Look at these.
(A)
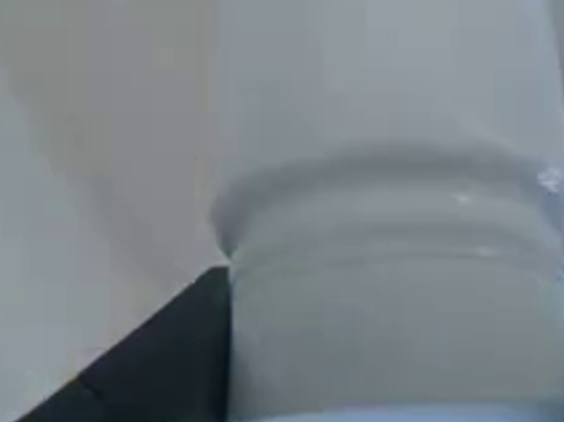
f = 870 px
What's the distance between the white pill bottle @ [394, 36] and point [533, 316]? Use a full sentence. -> The 3D distance between the white pill bottle @ [394, 36] and point [533, 316] comes to 1.1 in.
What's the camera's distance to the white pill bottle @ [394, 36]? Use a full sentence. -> Seen from the camera, the white pill bottle @ [394, 36] lies at a depth of 3.2 in.
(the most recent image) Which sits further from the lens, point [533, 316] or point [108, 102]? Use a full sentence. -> Measured from the camera, the farther of point [108, 102] and point [533, 316] is point [108, 102].
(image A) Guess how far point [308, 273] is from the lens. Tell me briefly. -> The range from the camera to point [308, 273] is 3.0 in.
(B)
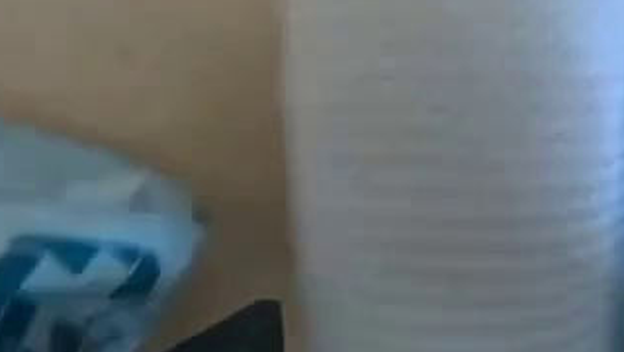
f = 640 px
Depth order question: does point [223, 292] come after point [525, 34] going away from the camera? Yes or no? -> yes
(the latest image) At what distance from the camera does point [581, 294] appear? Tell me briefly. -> The depth of point [581, 294] is 3.6 in.
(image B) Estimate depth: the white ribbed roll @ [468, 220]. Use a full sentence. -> In camera coordinates, the white ribbed roll @ [468, 220] has a depth of 3.5 in.
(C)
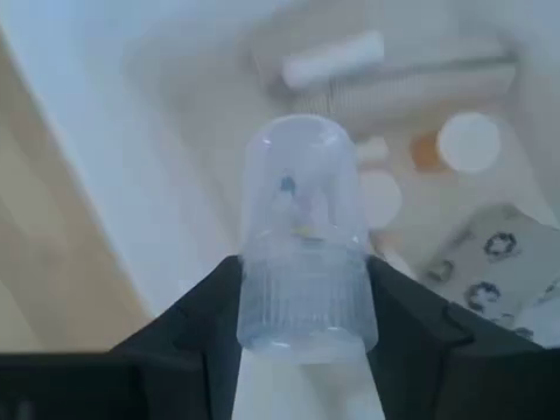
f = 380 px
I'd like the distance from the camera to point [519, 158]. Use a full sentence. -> In this image, the depth of point [519, 158] is roughly 14.3 in.
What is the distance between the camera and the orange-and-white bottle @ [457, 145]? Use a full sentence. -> The orange-and-white bottle @ [457, 145] has a depth from the camera of 10.9 in.
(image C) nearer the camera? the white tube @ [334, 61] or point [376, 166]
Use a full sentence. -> Looking at the white tube @ [334, 61] and point [376, 166], what sits nearer the lens is the white tube @ [334, 61].
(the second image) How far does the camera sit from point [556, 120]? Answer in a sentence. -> The distance from the camera to point [556, 120] comes out to 3.4 in.
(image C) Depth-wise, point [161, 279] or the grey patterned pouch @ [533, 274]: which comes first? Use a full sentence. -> Of the two, point [161, 279] and the grey patterned pouch @ [533, 274], the one nearest the camera is the grey patterned pouch @ [533, 274].
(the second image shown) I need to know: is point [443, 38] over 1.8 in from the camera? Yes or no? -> yes
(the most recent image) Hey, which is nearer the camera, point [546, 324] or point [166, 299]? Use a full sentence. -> Comparing how far point [546, 324] and point [166, 299] are from the camera, the nearer is point [546, 324].
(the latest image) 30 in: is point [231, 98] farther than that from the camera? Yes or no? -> no
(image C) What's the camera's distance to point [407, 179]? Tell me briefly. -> The z-distance from the camera to point [407, 179] is 14.2 in.
